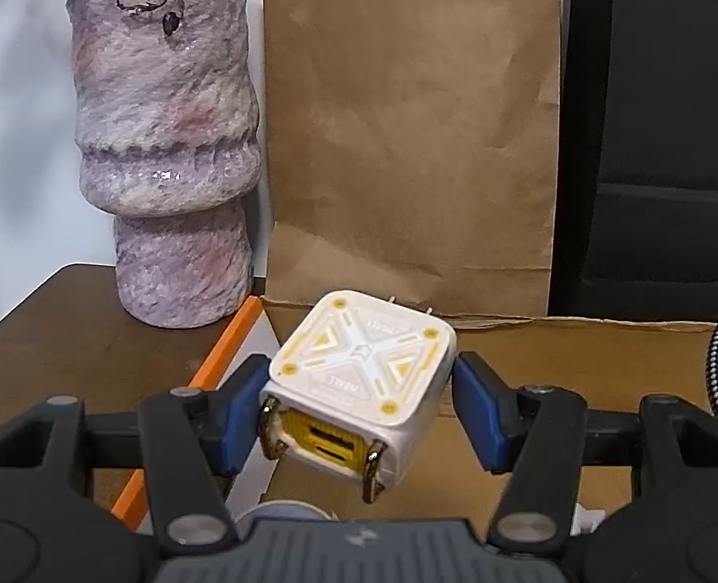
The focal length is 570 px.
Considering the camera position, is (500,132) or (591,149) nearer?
(591,149)

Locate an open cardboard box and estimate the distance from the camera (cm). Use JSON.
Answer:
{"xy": [595, 327], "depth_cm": 28.6}

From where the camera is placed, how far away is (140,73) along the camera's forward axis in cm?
30.2

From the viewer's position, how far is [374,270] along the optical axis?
402mm

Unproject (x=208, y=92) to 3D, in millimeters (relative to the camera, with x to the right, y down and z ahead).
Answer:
(-95, -123, 329)

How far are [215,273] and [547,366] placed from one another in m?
0.237

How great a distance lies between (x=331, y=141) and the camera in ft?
1.242

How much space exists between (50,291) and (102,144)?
0.191 meters

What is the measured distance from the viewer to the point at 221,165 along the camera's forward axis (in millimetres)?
353

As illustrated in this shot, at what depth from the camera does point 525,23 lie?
0.323 metres

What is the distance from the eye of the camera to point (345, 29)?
34.8 cm

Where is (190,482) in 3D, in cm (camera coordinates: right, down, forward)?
(-2.4, 2.7, 7.4)

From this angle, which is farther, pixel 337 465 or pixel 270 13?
pixel 270 13

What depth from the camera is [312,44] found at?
359 millimetres

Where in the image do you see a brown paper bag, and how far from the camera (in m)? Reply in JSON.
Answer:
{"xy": [413, 131], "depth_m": 0.358}

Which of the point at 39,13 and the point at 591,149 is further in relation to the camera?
the point at 39,13

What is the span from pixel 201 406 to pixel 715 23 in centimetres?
33.7

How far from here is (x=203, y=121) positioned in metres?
0.332

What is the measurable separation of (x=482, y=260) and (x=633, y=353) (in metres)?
0.128
